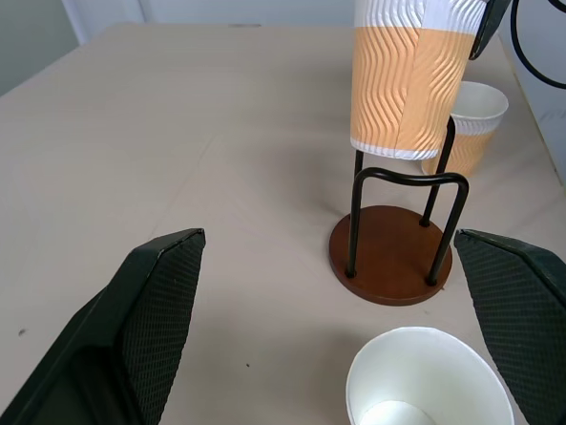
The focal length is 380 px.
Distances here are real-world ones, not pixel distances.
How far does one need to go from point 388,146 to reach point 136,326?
0.647 ft

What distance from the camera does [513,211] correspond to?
35.1 centimetres

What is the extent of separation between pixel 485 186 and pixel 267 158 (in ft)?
0.77

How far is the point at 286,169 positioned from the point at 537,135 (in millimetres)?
296

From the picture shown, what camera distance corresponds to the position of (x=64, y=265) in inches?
13.85

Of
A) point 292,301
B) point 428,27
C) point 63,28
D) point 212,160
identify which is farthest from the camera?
point 63,28

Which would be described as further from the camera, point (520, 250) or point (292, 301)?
point (292, 301)

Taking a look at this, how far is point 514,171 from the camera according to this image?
38.9 centimetres

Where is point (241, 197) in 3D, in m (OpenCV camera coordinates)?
(-0.044, -0.016, 0.394)

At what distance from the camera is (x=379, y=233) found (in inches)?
13.20

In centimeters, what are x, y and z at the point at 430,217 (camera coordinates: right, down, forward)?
(13.9, 0.5, 35.1)

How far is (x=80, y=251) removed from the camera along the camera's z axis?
36.2 cm

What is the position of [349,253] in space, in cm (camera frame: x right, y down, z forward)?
(5.0, 3.1, 28.1)

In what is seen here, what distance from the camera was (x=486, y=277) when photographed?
8.9 centimetres

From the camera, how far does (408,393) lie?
0.739 ft

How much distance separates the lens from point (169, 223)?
14.85 inches

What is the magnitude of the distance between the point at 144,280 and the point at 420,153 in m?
0.20

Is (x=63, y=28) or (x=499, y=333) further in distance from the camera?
(x=63, y=28)

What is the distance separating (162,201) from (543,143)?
1.407 ft

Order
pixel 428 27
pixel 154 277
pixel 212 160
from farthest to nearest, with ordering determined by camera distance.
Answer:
pixel 212 160 → pixel 428 27 → pixel 154 277

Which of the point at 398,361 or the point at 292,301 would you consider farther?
the point at 292,301

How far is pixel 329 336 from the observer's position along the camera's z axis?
0.28m

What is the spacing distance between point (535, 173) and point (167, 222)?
383 millimetres
